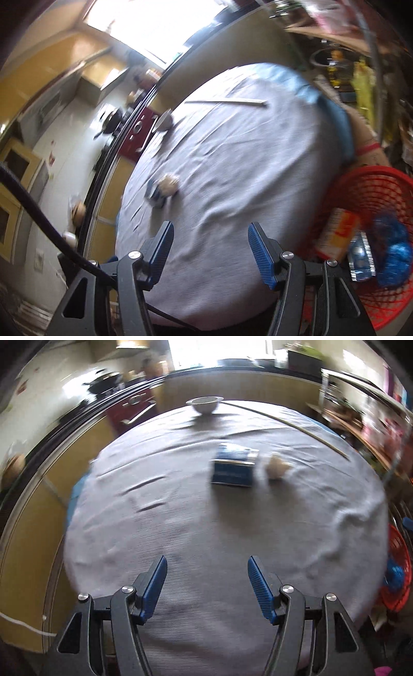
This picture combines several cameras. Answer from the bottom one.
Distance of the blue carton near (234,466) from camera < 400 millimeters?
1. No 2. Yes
2
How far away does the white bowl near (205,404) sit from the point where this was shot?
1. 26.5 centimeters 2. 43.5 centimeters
2
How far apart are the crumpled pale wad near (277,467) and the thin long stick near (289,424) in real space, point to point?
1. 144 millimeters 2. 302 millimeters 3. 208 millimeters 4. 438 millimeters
2
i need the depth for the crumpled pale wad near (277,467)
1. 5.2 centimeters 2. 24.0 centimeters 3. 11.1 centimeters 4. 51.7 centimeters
2
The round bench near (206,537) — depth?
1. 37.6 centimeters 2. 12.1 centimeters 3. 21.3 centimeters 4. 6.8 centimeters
3
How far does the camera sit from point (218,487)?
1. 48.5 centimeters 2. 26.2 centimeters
2
